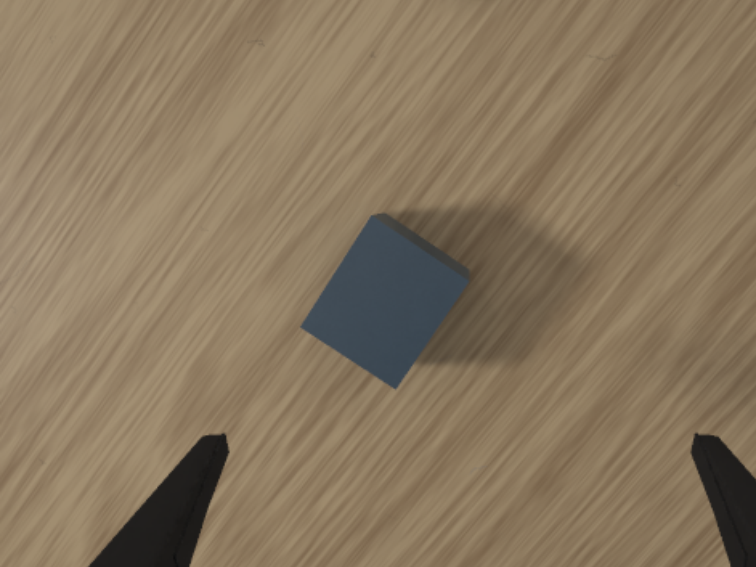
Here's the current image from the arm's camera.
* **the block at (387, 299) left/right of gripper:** Left
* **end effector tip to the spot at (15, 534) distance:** 193 millimetres
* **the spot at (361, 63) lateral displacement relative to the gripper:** 30 millimetres left
